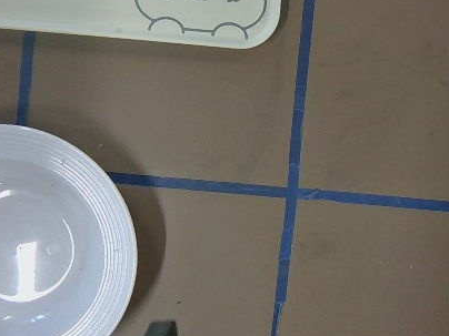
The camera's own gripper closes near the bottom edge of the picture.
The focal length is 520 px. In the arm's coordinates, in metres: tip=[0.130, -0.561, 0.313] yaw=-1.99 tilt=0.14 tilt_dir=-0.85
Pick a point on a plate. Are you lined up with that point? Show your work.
Plate: pixel (38, 255)
Spot straight below the gripper: (288, 212)
Gap right in the image ≈ -0.226 m
Gap up in the image ≈ -0.032 m
Image right, in the arm's axes = (cos(yaw), sin(yaw)) = (cos(-1.99), sin(-1.99)) = (-0.407, -0.913)
Image up, in the arm's axes = (-sin(yaw), cos(yaw)) = (0.913, -0.407)
Move = gap right × image right + gap up × image up = -0.226 × (-0.407, -0.913) + (-0.032) × (0.913, -0.407) = (0.063, 0.219) m
Goal = tip + move = (0.130, -0.561) + (0.063, 0.219) = (0.193, -0.342) m
Length of the move = √(0.063² + 0.219²) = 0.228 m
Lined up (within 0.02 m)? 0.228 ≥ 0.02, so no
